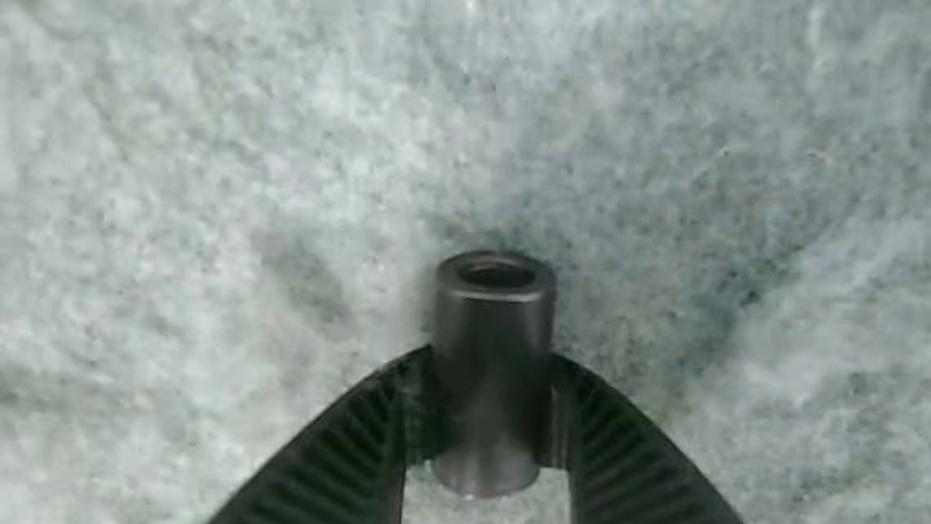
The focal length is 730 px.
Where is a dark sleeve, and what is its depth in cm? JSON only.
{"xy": [494, 304], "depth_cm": 10.2}
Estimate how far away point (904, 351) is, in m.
0.120
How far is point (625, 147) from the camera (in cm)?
11.0
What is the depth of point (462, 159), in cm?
11.1
